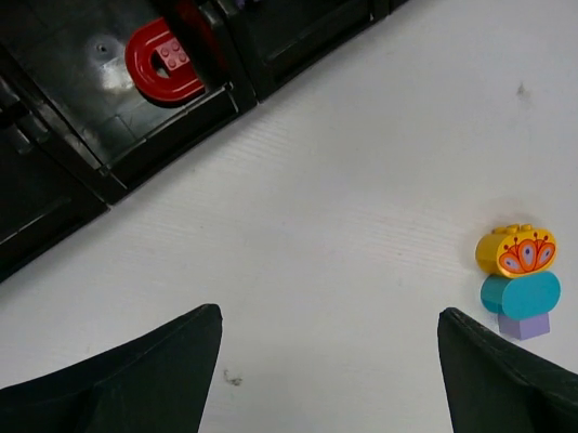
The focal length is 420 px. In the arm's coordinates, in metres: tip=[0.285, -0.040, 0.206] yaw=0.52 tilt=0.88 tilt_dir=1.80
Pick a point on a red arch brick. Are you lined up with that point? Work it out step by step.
Red arch brick: pixel (162, 67)
Spot straight below the gripper: (257, 275)
Gap right in the picture: about -0.065 m
Gap up in the picture: about 0.143 m
Picture right, in the arm's axes = (cos(yaw), sin(yaw)) = (cos(0.52), sin(0.52)) = (0.868, 0.497)
Picture up, in the arm's axes = (-sin(yaw), cos(yaw)) = (-0.497, 0.868)
Move = gap right * picture right + gap up * picture up = -0.065 * (0.868, 0.497) + 0.143 * (-0.497, 0.868) = (-0.127, 0.092) m
Goal = tip + move = (0.285, -0.040) + (-0.127, 0.092) = (0.158, 0.052) m
Length of the move = sqrt((-0.127)^2 + 0.092^2) = 0.157 m
Lined up (within 0.02 m)? 0.157 >= 0.02, so no
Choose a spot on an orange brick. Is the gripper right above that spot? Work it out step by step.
Orange brick: pixel (516, 249)
Spot straight below the gripper: (257, 275)
Gap right in the picture: about 0.214 m
Gap up in the picture: about 0.019 m
Picture right, in the arm's axes = (cos(yaw), sin(yaw)) = (cos(0.52), sin(0.52)) = (0.868, 0.497)
Picture up, in the arm's axes = (-sin(yaw), cos(yaw)) = (-0.497, 0.868)
Move = gap right * picture right + gap up * picture up = 0.214 * (0.868, 0.497) + 0.019 * (-0.497, 0.868) = (0.176, 0.123) m
Goal = tip + move = (0.285, -0.040) + (0.176, 0.123) = (0.461, 0.083) m
Length of the move = sqrt(0.176^2 + 0.123^2) = 0.215 m
Lined up (within 0.02 m)? 0.215 >= 0.02, so no
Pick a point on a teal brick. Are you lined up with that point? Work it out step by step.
Teal brick: pixel (521, 292)
Spot straight below the gripper: (257, 275)
Gap right in the picture: about 0.220 m
Gap up in the picture: about -0.018 m
Picture right, in the arm's axes = (cos(yaw), sin(yaw)) = (cos(0.52), sin(0.52)) = (0.868, 0.497)
Picture up, in the arm's axes = (-sin(yaw), cos(yaw)) = (-0.497, 0.868)
Move = gap right * picture right + gap up * picture up = 0.220 * (0.868, 0.497) + (-0.018) * (-0.497, 0.868) = (0.200, 0.094) m
Goal = tip + move = (0.285, -0.040) + (0.200, 0.094) = (0.485, 0.054) m
Length of the move = sqrt(0.200^2 + 0.094^2) = 0.221 m
Lined up (within 0.02 m)? 0.221 >= 0.02, so no
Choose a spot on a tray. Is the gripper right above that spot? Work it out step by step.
Tray: pixel (109, 141)
Spot straight below the gripper: (257, 275)
Gap right in the picture: about -0.100 m
Gap up in the picture: about 0.094 m
Picture right, in the arm's axes = (cos(yaw), sin(yaw)) = (cos(0.52), sin(0.52)) = (0.868, 0.497)
Picture up, in the arm's axes = (-sin(yaw), cos(yaw)) = (-0.497, 0.868)
Move = gap right * picture right + gap up * picture up = -0.100 * (0.868, 0.497) + 0.094 * (-0.497, 0.868) = (-0.134, 0.032) m
Goal = tip + move = (0.285, -0.040) + (-0.134, 0.032) = (0.151, -0.008) m
Length of the move = sqrt((-0.134)^2 + 0.032^2) = 0.138 m
Lined up (within 0.02 m)? 0.138 >= 0.02, so no
